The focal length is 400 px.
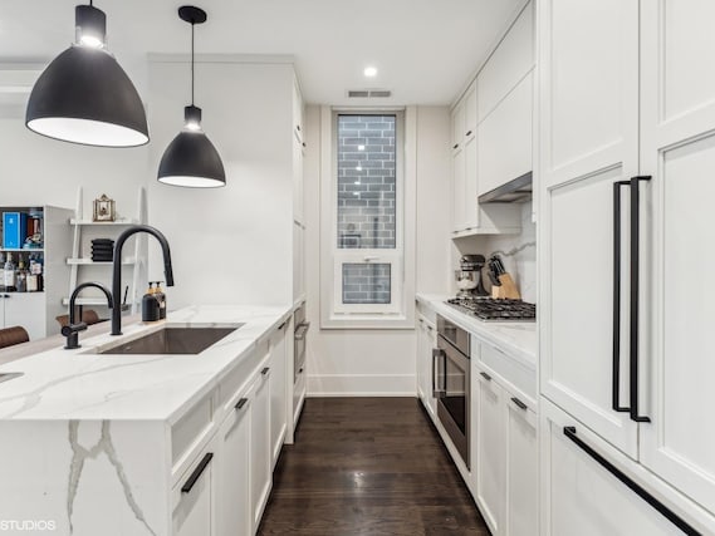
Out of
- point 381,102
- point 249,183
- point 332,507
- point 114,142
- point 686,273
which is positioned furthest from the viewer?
point 381,102

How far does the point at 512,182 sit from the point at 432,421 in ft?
6.05

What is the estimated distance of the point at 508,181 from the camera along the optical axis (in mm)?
2335

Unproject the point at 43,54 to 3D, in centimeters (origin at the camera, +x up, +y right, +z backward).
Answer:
(149, -219, -277)

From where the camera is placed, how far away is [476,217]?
2.96 meters

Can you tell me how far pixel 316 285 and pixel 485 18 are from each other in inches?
93.4

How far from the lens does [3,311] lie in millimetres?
3331

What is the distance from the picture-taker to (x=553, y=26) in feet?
3.90

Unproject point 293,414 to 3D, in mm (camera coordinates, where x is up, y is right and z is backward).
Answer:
(-1035, -453, -2813)

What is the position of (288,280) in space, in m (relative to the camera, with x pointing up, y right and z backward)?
(-0.09, -0.49, -2.82)

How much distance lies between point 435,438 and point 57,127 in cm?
277

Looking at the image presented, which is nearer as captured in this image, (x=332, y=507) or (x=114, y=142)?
(x=114, y=142)

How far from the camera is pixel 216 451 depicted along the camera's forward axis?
1.20 meters

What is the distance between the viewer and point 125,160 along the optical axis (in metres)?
3.72

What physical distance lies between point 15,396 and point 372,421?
2.55 metres

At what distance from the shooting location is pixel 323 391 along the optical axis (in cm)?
366

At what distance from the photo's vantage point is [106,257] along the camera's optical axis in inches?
138

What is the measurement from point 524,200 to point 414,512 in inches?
81.6

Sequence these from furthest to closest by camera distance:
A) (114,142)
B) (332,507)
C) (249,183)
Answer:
(249,183) → (332,507) → (114,142)

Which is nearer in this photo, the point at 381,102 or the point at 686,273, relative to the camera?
the point at 686,273

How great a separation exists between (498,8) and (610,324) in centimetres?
206

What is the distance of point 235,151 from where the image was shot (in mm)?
2788
